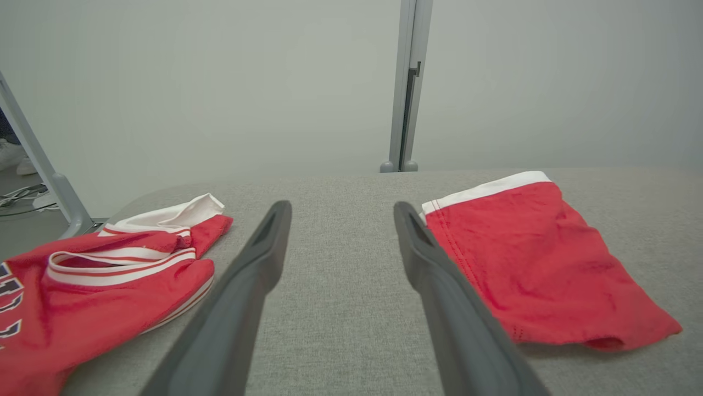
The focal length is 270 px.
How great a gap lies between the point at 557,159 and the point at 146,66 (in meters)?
1.122

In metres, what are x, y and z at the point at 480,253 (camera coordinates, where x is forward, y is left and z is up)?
(0.229, -0.112, -0.054)

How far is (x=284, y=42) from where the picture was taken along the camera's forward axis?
1.972ft

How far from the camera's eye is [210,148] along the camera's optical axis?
28.62 inches

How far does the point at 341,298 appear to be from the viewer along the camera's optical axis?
23.9 cm

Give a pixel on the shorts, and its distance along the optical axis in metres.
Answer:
(539,258), 0.221 metres

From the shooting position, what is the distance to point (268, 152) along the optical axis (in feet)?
2.426

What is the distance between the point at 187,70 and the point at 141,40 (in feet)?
0.363

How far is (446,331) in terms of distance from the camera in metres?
0.061

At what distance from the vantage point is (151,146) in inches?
28.23

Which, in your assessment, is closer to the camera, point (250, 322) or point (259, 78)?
point (250, 322)

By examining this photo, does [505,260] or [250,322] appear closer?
[250,322]

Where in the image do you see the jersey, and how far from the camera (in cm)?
(99, 274), 22.7 cm

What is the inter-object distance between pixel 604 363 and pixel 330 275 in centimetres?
22.5

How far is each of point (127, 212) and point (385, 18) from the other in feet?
2.017

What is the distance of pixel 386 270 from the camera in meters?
0.263

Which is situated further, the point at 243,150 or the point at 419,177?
the point at 243,150

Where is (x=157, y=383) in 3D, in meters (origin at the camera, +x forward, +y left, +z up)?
(0.047, 0.035, -0.035)

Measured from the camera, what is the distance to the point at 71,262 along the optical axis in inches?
8.78
